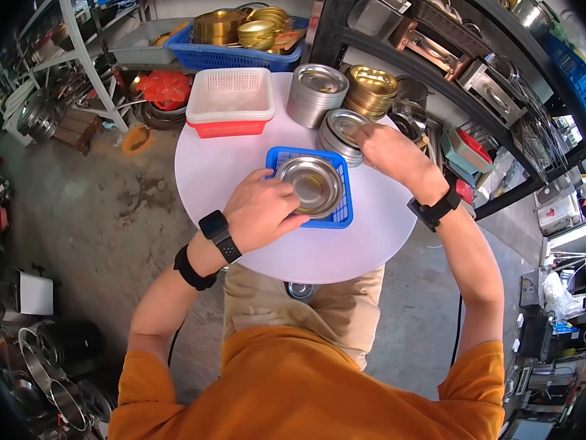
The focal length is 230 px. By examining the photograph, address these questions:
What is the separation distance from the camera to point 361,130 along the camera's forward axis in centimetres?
33.8

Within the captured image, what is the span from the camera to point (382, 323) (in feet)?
3.348

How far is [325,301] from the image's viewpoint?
0.590 metres

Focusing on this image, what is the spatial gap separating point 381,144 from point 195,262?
30.5 centimetres

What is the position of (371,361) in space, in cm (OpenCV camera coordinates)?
(40.1, 73.3, 94.0)

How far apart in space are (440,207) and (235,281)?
498mm

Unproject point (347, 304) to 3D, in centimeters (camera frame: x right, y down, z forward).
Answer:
(13.6, 21.5, 53.1)

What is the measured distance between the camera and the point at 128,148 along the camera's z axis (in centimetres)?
116.6

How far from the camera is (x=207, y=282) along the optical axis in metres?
0.285

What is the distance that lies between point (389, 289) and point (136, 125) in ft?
6.400

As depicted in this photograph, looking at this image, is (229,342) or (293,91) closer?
(293,91)

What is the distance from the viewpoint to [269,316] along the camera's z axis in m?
0.531

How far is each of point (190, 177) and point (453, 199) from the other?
1.479 feet

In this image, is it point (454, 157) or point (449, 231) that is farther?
point (454, 157)

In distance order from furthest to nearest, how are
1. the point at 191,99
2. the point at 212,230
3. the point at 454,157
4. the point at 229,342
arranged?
the point at 454,157, the point at 229,342, the point at 191,99, the point at 212,230

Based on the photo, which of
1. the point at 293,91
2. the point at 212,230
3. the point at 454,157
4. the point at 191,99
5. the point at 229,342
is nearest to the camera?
the point at 212,230

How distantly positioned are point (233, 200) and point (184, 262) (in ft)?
0.349

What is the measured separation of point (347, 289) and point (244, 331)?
288 millimetres

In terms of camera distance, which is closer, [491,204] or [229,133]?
[229,133]

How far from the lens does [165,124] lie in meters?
1.124

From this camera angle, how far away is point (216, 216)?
10.74 inches

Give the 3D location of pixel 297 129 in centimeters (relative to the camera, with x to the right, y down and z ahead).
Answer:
(1.0, -20.3, 48.0)

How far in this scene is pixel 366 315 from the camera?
19.86 inches
